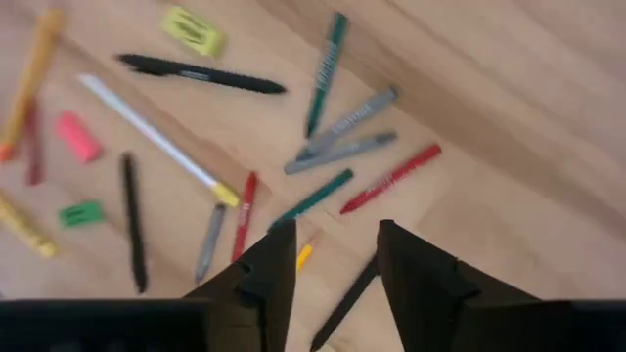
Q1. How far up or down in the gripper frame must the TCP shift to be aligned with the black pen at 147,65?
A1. 5.2 centimeters up in the tool frame.

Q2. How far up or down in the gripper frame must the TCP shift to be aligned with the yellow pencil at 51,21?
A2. 8.7 centimeters up in the tool frame.

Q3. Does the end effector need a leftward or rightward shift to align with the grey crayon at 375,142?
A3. I'm going with right.

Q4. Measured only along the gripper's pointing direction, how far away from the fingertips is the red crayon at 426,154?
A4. Roughly 11.9 centimeters ahead of the tips.

